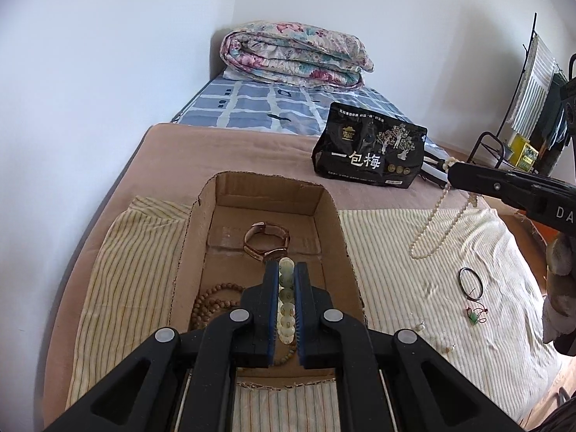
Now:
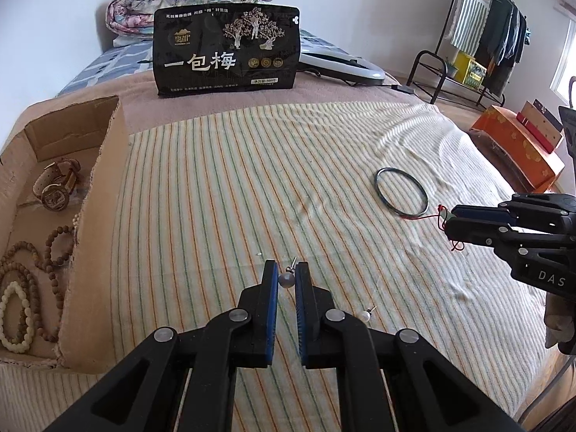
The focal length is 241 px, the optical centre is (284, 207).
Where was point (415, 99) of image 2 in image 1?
[482, 203]
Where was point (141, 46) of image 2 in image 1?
[255, 89]
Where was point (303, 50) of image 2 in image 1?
hidden
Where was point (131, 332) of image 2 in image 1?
hidden
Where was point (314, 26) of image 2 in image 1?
[396, 95]
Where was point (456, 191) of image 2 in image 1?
[499, 284]
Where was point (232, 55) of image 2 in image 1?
[378, 158]
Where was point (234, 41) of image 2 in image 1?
[382, 147]
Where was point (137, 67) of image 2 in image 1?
[269, 120]
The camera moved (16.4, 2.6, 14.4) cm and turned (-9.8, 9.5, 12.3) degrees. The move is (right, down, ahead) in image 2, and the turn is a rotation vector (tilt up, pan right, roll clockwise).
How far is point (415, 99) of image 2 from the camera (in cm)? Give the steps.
Match in image 1: (482, 203)
Lens distortion: too large to triangulate
Estimated depth ≈ 47.2 cm
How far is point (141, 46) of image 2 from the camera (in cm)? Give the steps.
Match in image 1: (255, 89)
Lens distortion: too large to triangulate
Estimated depth ≈ 63.8 cm
